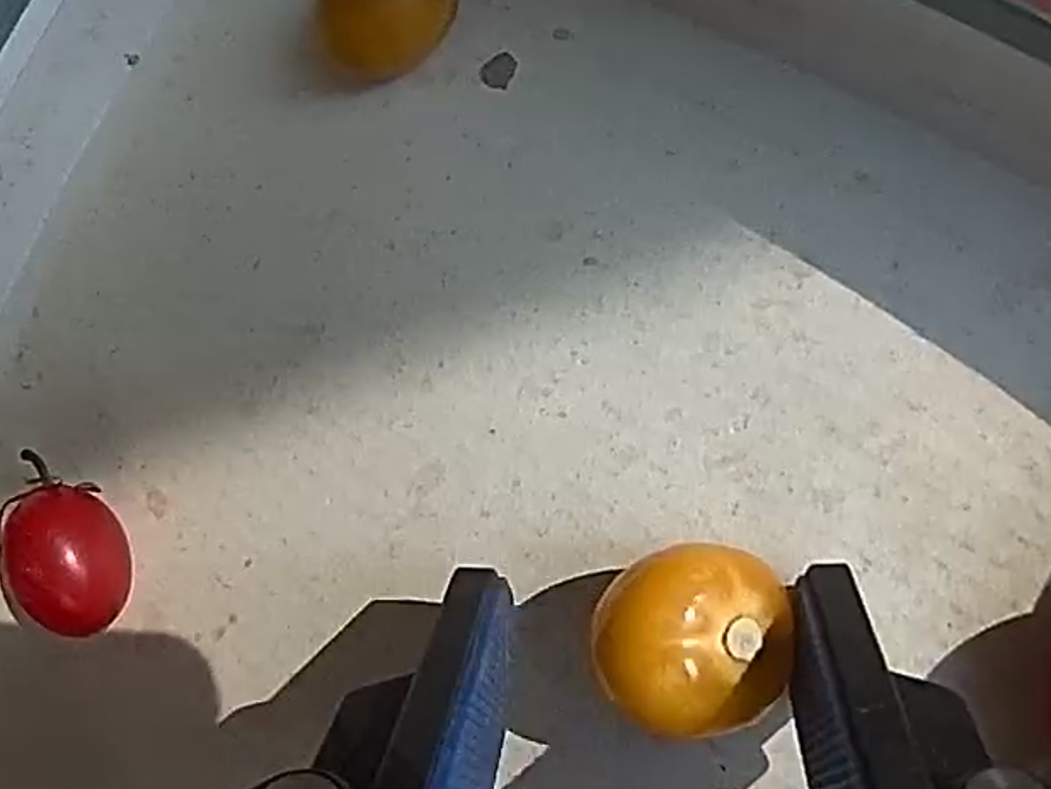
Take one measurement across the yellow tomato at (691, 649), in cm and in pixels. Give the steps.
Actual span ≈ 2.2 cm
Edges: (691, 544), (691, 737)
Span in the image = 737 - 544 = 193 px
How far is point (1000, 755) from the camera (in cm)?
12.0
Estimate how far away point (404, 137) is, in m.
0.157
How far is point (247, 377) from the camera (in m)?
0.156
